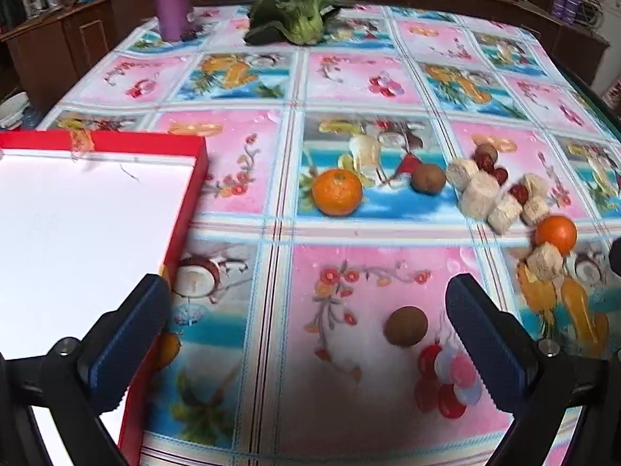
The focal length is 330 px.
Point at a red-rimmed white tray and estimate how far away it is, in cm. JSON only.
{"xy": [42, 236], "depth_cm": 17.7}
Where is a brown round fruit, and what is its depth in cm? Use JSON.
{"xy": [426, 178], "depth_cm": 21.6}
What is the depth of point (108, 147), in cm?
23.1
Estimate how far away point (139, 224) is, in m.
0.197
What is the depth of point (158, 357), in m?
0.141
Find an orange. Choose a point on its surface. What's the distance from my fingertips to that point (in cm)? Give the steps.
Where the fingertips would meet: at (305, 270), depth ~ 13.1 cm
Orange: at (337, 190), depth ~ 20.0 cm
Forward = object depth - fingertip depth = 20.0 - 13.1 = 6.9 cm
Right of the fingertips ~ 1.9 cm
Down from the fingertips ~ -3.1 cm
Straight-line distance = sqrt(forward**2 + right**2 + down**2) = sqrt(6.9**2 + 1.9**2 + (-3.1)**2) = 7.8 cm
